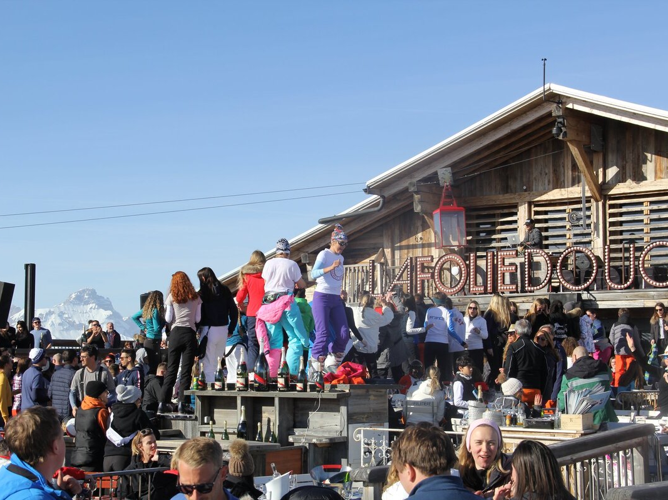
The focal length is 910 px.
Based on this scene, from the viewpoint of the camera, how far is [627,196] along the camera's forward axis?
63.3 ft

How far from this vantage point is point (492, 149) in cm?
2028

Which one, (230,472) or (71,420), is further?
(71,420)

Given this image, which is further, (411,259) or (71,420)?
(411,259)

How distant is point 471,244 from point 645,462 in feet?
45.7

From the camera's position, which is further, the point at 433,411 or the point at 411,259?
the point at 411,259

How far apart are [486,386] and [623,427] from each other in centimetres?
638

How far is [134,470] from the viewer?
25.3 ft

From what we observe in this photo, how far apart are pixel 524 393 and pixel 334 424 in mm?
2546

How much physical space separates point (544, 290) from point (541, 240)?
129 centimetres

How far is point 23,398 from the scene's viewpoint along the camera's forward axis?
1212 centimetres

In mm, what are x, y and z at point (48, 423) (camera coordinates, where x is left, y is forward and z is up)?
(1408, 4503, -857)

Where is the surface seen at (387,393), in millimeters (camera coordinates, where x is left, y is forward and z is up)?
(-663, 11311, -1790)

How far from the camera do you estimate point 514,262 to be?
1880 centimetres

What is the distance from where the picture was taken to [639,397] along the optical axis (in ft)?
44.4

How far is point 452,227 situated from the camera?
2062cm

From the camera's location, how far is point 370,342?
14.6m

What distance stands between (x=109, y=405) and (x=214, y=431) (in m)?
1.40

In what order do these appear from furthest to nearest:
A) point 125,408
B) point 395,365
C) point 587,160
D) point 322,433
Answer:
point 587,160, point 395,365, point 322,433, point 125,408

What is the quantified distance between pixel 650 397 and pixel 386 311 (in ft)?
14.1

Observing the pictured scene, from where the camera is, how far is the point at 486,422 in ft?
19.4

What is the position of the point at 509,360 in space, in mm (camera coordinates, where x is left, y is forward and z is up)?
(-2295, 11817, -1442)

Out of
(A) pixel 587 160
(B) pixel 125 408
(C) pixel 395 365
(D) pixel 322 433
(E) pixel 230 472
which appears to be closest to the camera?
(E) pixel 230 472
